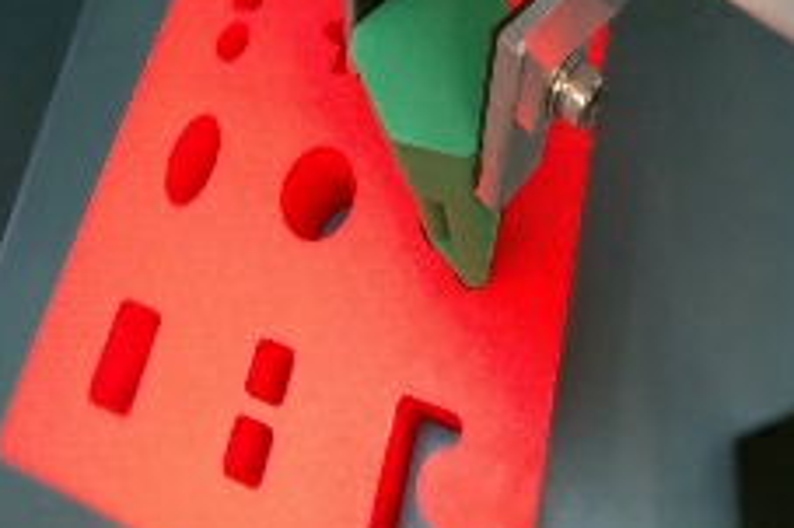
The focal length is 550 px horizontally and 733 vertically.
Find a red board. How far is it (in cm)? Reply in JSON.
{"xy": [246, 393], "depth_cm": 22.4}
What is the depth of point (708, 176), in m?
0.27
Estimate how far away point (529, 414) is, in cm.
20.2
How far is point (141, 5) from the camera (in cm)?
38.0
